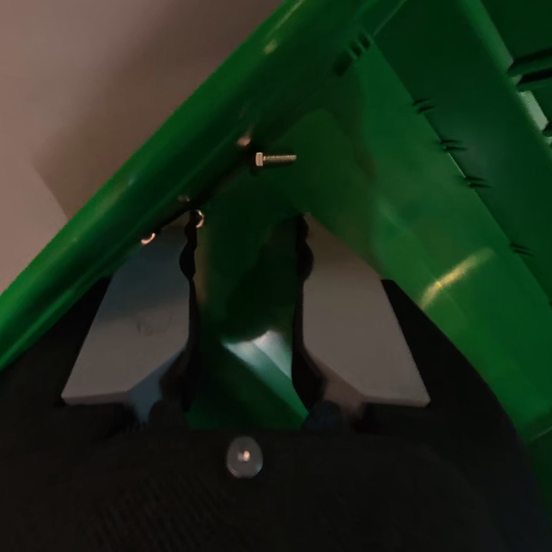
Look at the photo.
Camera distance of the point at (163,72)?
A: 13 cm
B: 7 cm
A

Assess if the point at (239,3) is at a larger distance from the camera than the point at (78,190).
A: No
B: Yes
A

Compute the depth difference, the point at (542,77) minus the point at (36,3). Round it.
-2 cm

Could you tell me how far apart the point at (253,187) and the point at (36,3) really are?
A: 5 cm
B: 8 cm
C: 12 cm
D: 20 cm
C

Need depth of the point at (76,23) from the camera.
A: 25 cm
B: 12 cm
B

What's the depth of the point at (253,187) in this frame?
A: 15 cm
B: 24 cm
A

